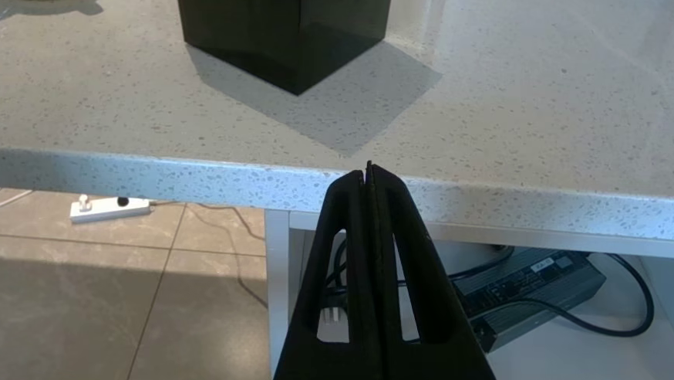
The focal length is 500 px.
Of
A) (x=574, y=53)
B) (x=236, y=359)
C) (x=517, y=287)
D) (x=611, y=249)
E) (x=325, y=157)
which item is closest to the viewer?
(x=325, y=157)

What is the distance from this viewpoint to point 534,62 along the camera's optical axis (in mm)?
453

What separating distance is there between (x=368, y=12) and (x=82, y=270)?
111.4cm

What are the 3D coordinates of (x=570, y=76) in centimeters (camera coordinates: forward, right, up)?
(44.0, 20.5, 9.9)

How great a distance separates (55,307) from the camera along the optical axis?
1158 mm

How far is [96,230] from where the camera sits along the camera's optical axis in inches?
52.25

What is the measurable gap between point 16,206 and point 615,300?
145.3 centimetres

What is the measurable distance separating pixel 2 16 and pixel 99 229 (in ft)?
3.225

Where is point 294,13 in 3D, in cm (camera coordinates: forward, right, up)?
(34.1, -2.8, 12.0)

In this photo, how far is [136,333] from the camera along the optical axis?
44.32 inches

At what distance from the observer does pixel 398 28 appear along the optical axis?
48.1 centimetres

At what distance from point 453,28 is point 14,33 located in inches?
15.67

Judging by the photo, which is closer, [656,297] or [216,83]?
[216,83]

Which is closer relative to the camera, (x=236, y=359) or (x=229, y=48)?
(x=229, y=48)

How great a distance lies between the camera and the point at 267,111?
1.220 feet

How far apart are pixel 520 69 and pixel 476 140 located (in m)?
0.119

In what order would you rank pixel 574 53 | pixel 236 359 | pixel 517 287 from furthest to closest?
pixel 236 359 > pixel 517 287 > pixel 574 53

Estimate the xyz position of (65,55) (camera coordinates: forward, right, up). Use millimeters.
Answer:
(406, -223, 110)

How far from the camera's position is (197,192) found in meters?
0.342

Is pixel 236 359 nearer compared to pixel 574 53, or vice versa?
pixel 574 53

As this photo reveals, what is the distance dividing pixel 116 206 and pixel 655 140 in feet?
4.279

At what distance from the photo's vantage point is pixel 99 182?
0.339 m

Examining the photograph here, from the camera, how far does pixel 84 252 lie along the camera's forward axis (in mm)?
1275
